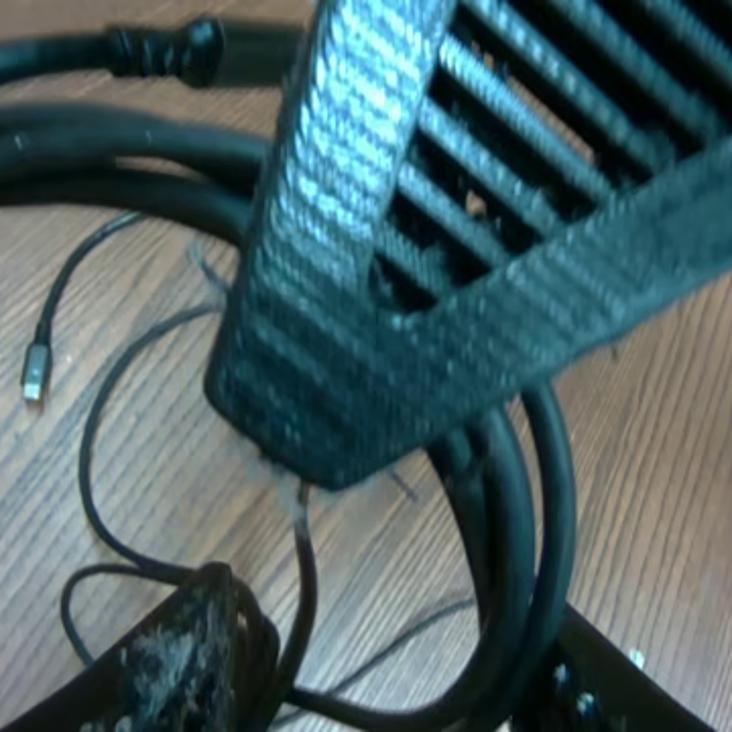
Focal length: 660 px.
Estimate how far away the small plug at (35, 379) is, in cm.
33.6
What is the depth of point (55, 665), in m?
0.289
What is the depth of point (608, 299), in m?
0.053
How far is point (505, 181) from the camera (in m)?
0.053
